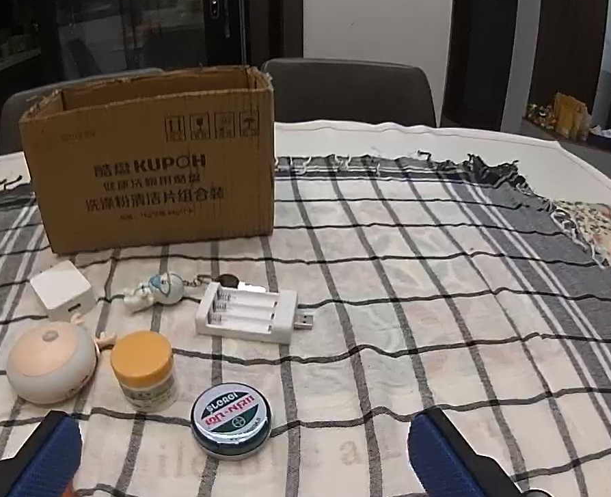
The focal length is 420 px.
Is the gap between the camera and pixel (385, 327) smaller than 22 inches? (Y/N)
Y.
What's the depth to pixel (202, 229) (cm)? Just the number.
40.6
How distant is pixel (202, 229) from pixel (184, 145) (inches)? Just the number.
3.6
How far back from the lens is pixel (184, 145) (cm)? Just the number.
35.3
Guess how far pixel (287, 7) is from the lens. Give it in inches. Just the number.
53.3
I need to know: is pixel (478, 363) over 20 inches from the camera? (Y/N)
N.
